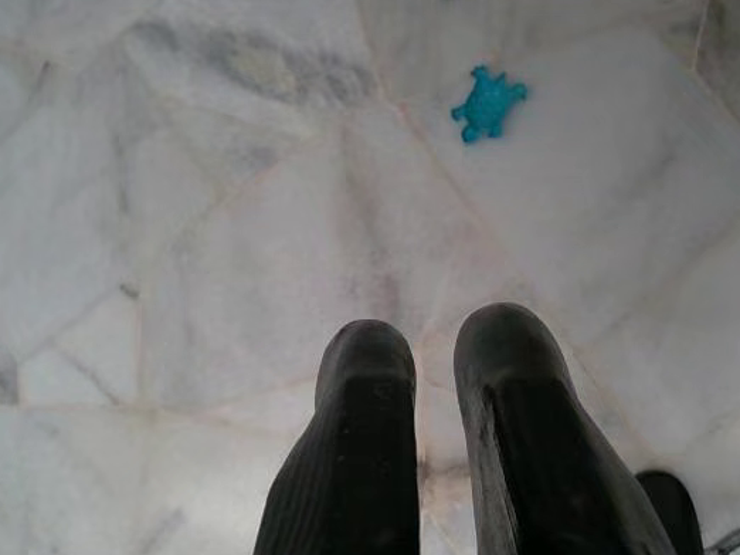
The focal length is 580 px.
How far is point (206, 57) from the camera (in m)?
0.797
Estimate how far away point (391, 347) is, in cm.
9.7
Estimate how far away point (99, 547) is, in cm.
76.1
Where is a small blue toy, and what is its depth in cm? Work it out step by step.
Position in the image: (494, 98)
Edges: (468, 142), (504, 74)
Size in the image = √((504 − 468)² + (142 − 74)²) = 77 px
Actual size ≈ 8.9 cm
Distance from the camera = focal length × actual size / size in the image = 580 × 8.9 / 77 = 67.0 cm
